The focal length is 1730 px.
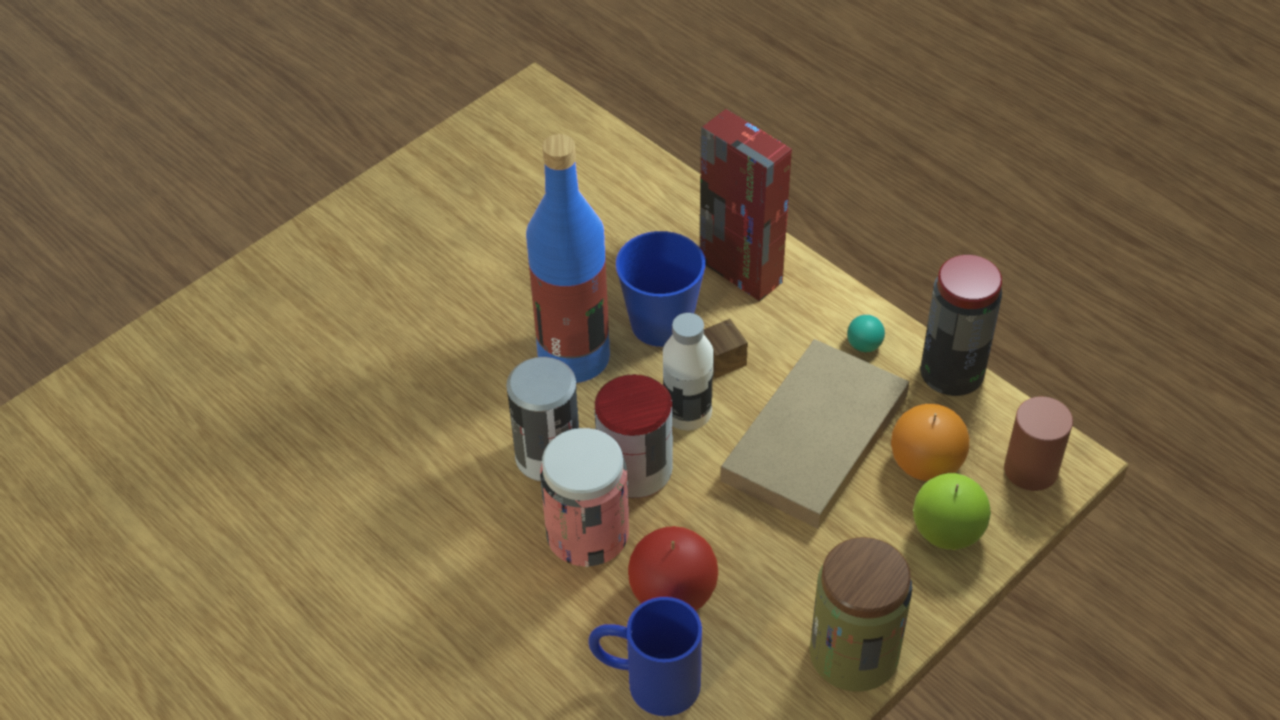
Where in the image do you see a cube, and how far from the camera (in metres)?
(726,347), 1.780 metres

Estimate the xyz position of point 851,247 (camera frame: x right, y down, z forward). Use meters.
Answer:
(0.376, -0.200, 3.079)

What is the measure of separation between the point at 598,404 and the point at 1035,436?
0.415 metres

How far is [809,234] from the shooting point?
10.174 ft

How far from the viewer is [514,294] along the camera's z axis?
74.10 inches

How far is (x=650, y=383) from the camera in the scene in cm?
165.8

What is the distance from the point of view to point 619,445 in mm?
1640

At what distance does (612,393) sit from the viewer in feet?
5.417

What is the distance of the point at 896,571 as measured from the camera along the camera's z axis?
148.4cm

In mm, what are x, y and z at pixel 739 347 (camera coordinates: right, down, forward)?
(102, -13, 1783)

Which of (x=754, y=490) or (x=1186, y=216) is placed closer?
(x=754, y=490)

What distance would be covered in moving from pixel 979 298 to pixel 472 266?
56.8 cm

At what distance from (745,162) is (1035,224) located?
1499 mm

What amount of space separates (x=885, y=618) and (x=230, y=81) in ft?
7.544

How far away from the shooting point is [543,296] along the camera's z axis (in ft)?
5.609

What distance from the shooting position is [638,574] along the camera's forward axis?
157.9cm

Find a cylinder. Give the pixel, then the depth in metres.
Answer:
(1038, 443), 1.646 metres

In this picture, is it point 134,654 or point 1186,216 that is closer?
point 134,654

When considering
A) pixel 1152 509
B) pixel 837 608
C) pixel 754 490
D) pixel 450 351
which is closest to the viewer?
pixel 837 608
